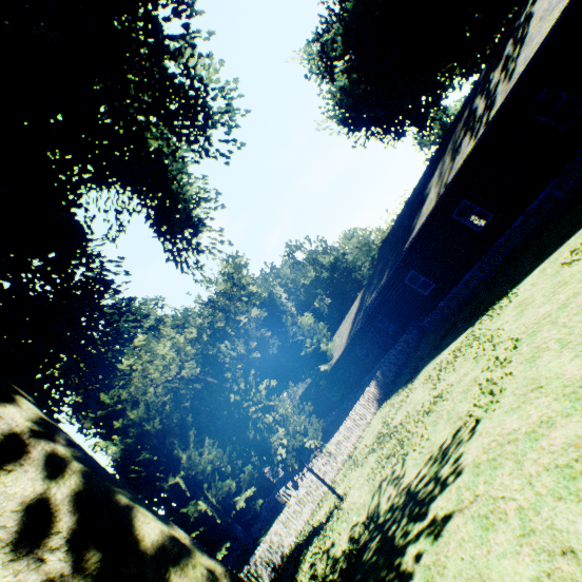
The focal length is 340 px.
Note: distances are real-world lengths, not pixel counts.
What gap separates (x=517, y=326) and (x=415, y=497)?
5572 mm

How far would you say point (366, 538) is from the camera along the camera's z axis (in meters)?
9.27

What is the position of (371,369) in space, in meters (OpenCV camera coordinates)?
(8.02, 7.97, 33.70)

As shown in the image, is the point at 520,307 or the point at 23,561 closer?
the point at 23,561

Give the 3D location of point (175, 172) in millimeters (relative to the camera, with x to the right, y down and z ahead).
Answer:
(-6302, -6374, 18485)

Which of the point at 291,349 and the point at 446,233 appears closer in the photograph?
the point at 446,233

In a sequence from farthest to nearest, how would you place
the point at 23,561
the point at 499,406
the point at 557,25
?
the point at 557,25 → the point at 499,406 → the point at 23,561

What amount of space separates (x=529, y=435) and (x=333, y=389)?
106 feet

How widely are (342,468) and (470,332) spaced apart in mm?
10089

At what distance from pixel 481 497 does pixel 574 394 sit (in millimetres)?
2244

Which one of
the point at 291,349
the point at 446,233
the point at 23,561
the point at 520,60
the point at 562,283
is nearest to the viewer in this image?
the point at 23,561

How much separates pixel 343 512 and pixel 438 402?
211 inches

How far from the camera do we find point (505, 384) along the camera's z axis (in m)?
7.90

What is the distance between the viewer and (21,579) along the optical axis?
6.89ft

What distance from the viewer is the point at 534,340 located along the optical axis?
27.0 feet

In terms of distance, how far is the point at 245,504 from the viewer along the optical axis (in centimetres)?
2549

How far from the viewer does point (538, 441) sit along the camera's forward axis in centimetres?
539

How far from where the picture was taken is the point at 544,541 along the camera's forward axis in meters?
3.96

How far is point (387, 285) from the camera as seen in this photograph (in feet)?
73.4

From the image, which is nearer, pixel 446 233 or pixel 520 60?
pixel 520 60

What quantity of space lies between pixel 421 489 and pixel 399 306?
15609 mm

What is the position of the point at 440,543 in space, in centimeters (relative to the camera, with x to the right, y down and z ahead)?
(259, 441, 574)

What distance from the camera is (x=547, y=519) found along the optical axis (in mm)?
4155
